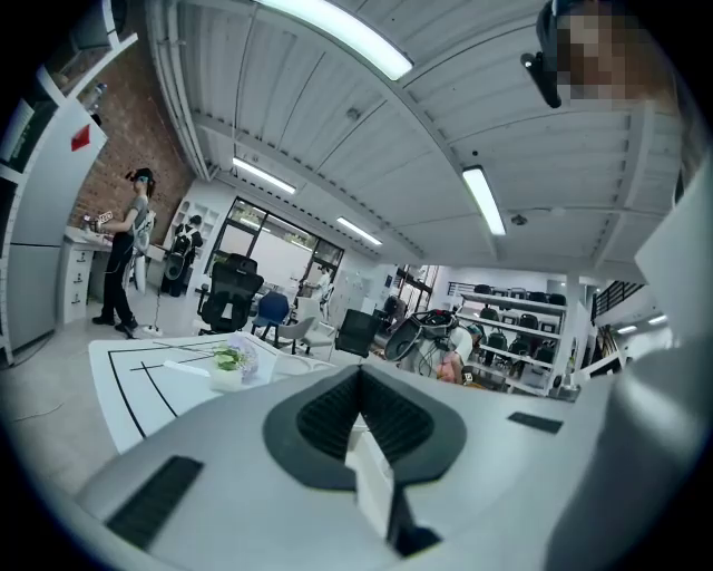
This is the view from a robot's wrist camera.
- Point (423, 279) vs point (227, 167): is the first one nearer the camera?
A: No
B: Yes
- A
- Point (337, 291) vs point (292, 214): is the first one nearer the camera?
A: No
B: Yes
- A
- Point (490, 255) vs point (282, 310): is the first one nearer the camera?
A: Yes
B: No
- B
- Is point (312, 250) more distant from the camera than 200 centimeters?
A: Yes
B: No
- A
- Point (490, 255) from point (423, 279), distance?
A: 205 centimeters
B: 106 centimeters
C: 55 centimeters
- A
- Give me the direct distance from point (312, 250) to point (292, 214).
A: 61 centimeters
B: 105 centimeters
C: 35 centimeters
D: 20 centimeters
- B
